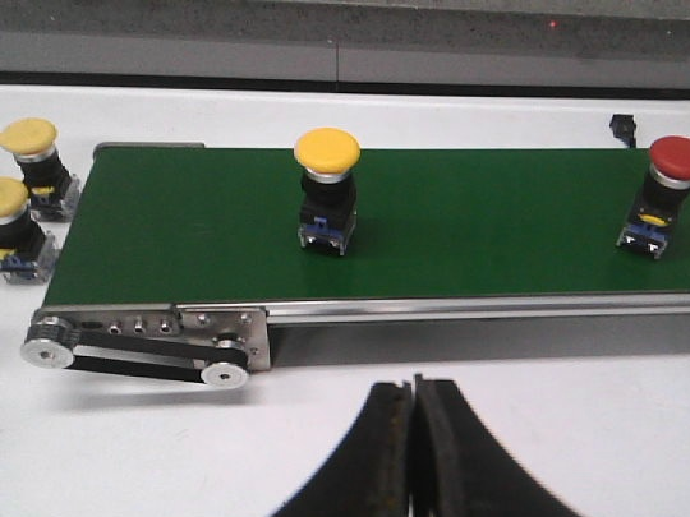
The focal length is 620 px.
Prompt: Wiping the photo from its left edge toward its right edge, which gets reached sooner, the yellow button at (x=325, y=149) or the red button at (x=680, y=158)?
Response: the yellow button

Prompt: After rotating the frame by 180°, which direction from the yellow button at (x=325, y=149), left or right, would you look to find the red button at (x=680, y=158)?
Response: left

